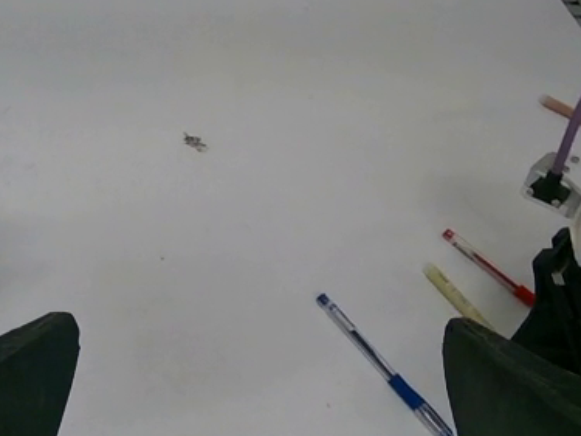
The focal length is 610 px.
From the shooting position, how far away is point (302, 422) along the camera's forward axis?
41.7cm

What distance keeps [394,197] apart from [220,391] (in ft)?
0.823

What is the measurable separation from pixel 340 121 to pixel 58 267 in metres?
0.301

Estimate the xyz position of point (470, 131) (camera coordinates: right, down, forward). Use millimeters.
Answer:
(191, -91, 653)

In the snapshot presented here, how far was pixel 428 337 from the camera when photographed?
49.2 centimetres

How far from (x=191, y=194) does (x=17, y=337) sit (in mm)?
371

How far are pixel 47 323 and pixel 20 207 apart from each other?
0.333m

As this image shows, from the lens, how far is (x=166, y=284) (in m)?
0.440

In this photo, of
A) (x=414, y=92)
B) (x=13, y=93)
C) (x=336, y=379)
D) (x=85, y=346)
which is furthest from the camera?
(x=414, y=92)

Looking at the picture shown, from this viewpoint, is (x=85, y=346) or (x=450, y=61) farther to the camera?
(x=450, y=61)

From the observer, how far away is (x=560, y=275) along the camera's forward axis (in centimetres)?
41.0

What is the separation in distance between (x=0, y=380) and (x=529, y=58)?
0.784m

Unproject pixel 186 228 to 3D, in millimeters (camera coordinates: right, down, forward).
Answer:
(-81, 9, 471)

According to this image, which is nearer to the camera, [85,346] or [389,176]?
[85,346]

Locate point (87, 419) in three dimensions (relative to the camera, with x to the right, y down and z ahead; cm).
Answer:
(-12.8, 12.7, 37.1)

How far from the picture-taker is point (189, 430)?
0.388 m

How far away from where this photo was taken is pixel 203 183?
0.500m

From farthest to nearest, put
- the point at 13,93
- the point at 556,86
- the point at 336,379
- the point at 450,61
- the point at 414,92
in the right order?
the point at 556,86, the point at 450,61, the point at 414,92, the point at 13,93, the point at 336,379

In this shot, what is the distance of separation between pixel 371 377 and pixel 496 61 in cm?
46.1

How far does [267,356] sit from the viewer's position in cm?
43.6

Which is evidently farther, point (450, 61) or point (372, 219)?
point (450, 61)

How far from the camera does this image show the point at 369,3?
71.8 cm

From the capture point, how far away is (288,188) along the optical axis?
52.8 cm
